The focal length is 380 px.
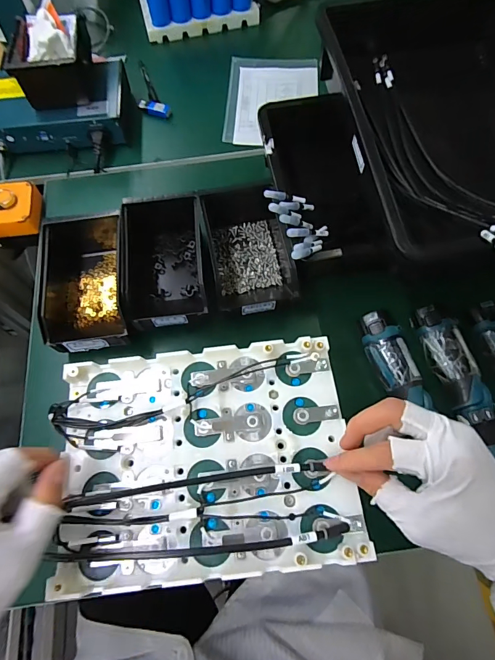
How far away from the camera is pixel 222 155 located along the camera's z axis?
0.641 meters

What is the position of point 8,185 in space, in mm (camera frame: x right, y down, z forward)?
(-364, -219, 561)

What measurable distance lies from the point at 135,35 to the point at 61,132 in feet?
1.119

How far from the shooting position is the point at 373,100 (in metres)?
0.554

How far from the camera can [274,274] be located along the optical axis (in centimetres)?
53.7

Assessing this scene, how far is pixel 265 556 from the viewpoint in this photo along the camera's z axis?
0.933ft

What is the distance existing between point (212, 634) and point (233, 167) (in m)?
0.653

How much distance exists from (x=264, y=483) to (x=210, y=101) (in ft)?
2.199

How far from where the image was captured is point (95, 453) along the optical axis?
309 mm

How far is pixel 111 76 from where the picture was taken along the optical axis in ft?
2.092

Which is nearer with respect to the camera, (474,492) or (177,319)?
(474,492)

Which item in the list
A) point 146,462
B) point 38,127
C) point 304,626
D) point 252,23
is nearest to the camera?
point 146,462

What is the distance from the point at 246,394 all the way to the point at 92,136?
524 mm

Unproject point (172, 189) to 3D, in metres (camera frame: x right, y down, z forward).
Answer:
(-0.128, -0.238, 0.637)

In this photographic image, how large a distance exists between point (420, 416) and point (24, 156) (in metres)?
0.707

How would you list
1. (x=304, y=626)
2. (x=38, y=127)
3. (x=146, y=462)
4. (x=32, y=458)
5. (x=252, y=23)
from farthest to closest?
1. (x=252, y=23)
2. (x=38, y=127)
3. (x=304, y=626)
4. (x=146, y=462)
5. (x=32, y=458)

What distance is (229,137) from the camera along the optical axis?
0.650m

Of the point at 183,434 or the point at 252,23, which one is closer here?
the point at 183,434

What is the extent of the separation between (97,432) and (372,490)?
0.740 ft

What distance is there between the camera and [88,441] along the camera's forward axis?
1.030 ft

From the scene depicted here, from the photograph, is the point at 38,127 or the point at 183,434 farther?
the point at 38,127

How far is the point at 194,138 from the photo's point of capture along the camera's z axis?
0.656 meters

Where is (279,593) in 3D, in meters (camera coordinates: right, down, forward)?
(0.039, 0.324, 0.470)
